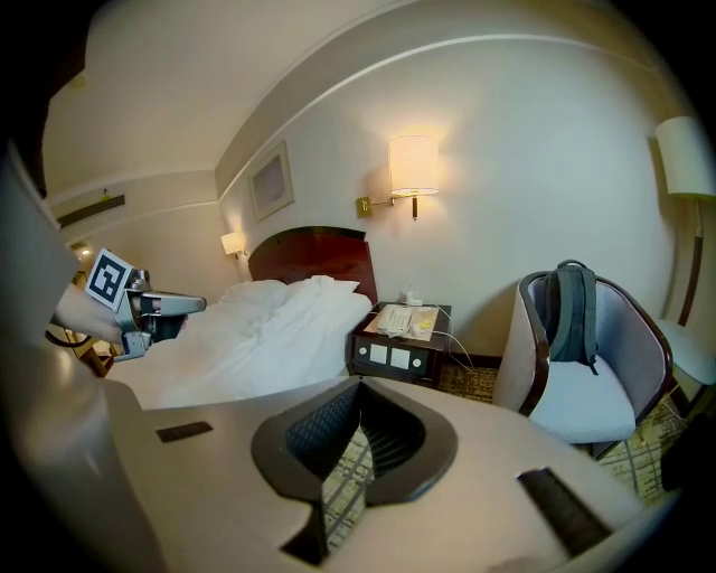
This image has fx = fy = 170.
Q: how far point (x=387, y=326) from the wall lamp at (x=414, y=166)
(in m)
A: 0.791 m
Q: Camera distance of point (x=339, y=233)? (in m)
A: 1.239 m
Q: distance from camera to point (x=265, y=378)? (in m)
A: 0.575 m
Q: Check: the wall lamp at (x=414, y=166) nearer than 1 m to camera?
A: Yes
